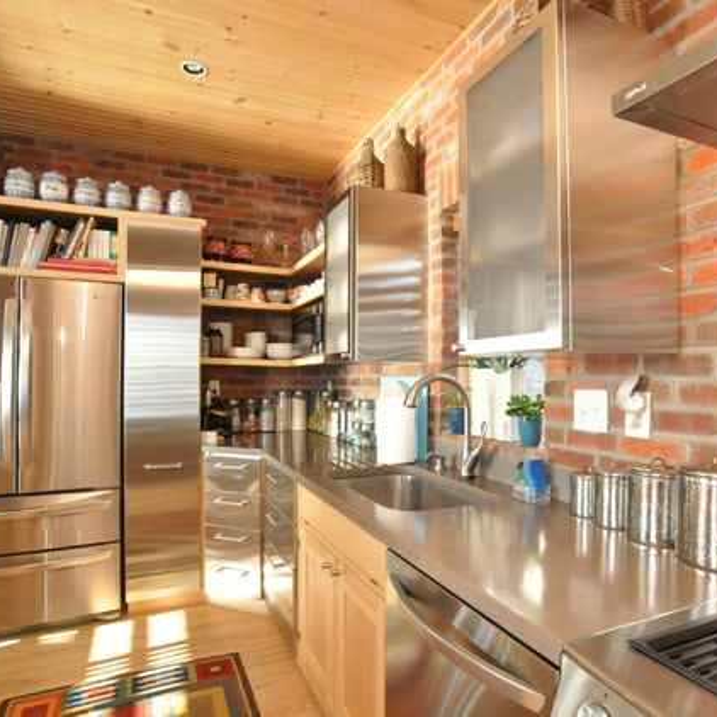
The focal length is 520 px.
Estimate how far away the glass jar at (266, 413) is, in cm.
353.9
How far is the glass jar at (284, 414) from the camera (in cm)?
357.2
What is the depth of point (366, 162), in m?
2.635
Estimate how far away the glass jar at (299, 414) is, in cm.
358.0
